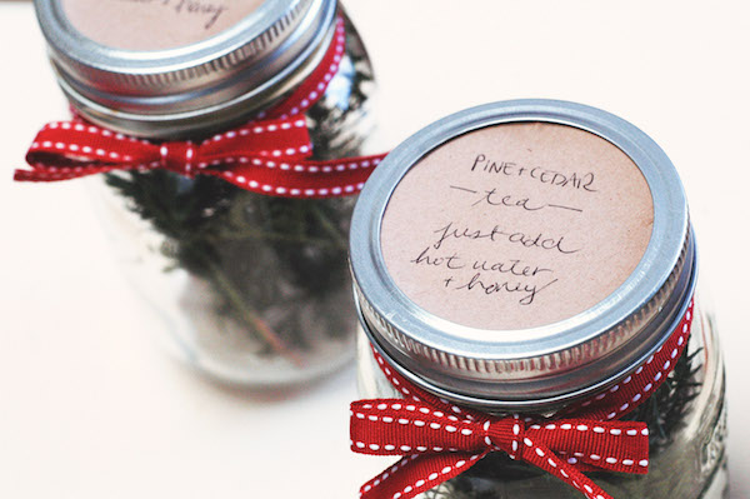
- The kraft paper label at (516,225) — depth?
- 34 cm
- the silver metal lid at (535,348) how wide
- 7 cm
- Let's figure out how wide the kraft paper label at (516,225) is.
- 6 cm
